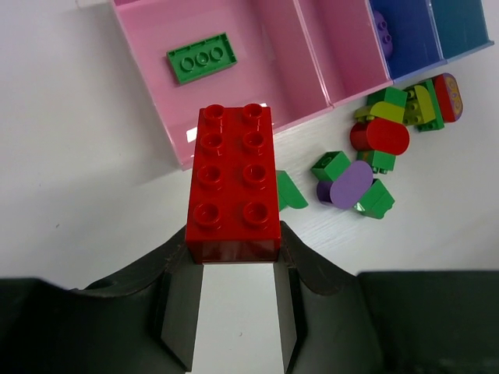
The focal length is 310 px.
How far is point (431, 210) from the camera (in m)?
0.42
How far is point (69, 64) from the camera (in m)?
0.28
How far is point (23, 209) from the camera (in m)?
0.28
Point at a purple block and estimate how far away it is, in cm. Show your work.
Location: (344, 192)
Opposite edges: (322, 202), (372, 173)
Size in the image = √((372 - 322)² + (202 - 173)²) = 58 px
Actual size ≈ 6.7 cm
Depth = focal length · actual size / size in the image = 310 · 6.7 / 58 = 35.8 cm
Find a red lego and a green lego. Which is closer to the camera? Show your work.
Red lego: pixel (232, 226), depth ≈ 10.3 cm
Green lego: pixel (205, 58), depth ≈ 30.7 cm
Depths: 10.3 < 30.7
Closer: red lego
